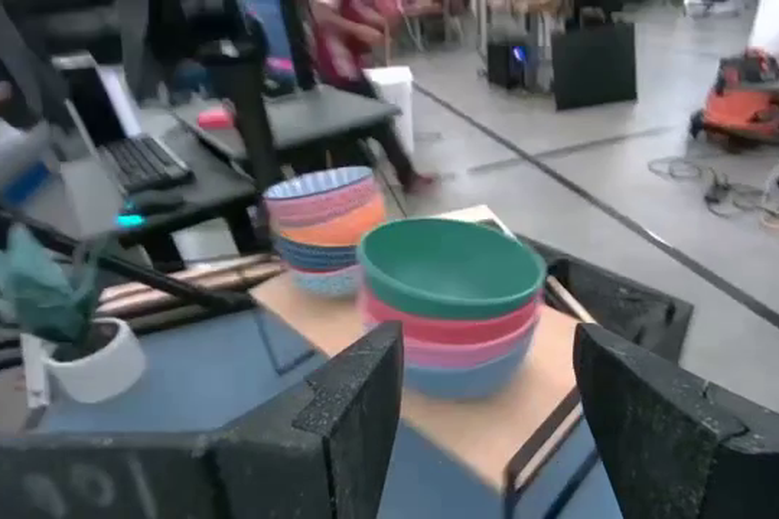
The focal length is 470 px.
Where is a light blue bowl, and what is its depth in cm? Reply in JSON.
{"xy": [475, 382], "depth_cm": 37.1}
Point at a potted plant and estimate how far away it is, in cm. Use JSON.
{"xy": [39, 302], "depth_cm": 55.4}
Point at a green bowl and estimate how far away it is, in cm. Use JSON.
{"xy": [449, 271], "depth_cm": 44.9}
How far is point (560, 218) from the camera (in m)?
3.320
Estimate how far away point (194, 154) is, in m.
1.304
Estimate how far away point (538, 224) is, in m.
3.279
